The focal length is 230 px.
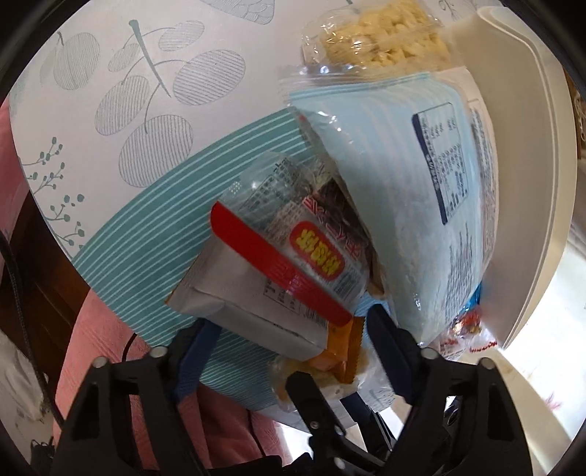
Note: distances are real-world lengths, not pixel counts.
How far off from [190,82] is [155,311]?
13.5 cm

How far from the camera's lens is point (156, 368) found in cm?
6.1

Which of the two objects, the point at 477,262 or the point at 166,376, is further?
the point at 477,262

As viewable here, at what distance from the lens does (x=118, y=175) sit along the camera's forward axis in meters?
0.09

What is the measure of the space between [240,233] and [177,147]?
2.35 inches

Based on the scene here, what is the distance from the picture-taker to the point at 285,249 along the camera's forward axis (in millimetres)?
83

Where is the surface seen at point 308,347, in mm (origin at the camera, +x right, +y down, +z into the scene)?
(9, 52, 110)

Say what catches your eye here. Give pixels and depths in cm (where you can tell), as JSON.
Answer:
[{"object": "red-banded pack", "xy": [293, 253], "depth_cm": 8.4}, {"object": "white bin wall", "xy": [531, 183]}, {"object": "patterned table mat", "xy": [147, 121], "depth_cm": 8.0}, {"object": "large pale blue bag", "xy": [414, 205], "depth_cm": 6.7}]

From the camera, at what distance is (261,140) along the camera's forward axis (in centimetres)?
10.0

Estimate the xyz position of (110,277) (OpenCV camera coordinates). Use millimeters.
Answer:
(-113, 18, 106)

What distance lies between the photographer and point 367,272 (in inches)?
4.21

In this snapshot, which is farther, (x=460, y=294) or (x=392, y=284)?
(x=460, y=294)

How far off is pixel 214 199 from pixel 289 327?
72 millimetres

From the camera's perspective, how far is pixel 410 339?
7.9cm

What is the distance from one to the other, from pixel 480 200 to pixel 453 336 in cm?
14.9

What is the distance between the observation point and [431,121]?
0.06 meters

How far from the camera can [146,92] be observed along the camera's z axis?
73 mm
